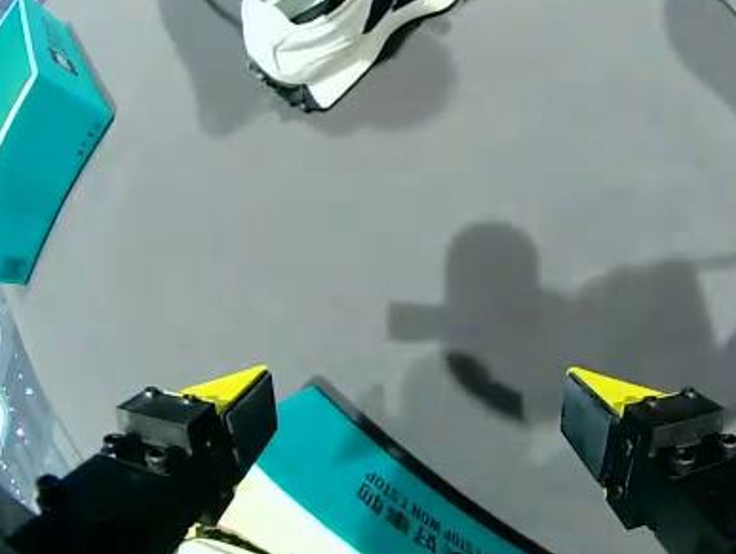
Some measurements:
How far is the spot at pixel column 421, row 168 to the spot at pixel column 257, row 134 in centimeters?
Straight-line distance, the spot at pixel column 421, row 168 to the spot at pixel column 257, row 134: 16.3 cm.
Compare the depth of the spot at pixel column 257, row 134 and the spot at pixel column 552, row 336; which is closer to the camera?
Of the spot at pixel column 257, row 134 and the spot at pixel column 552, row 336, the shallower in depth is the spot at pixel column 552, row 336.
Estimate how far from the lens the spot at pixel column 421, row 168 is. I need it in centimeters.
The spot at pixel column 421, row 168 lies at roughly 32.2 cm from the camera.
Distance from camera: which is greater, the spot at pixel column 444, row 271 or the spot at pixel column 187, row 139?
Ranking the spot at pixel column 444, row 271 and the spot at pixel column 187, row 139 by depth, the farther comes out as the spot at pixel column 187, row 139.
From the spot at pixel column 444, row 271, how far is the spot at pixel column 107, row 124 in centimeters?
The distance from the spot at pixel column 444, row 271 to the spot at pixel column 107, row 124 is 45.0 cm.
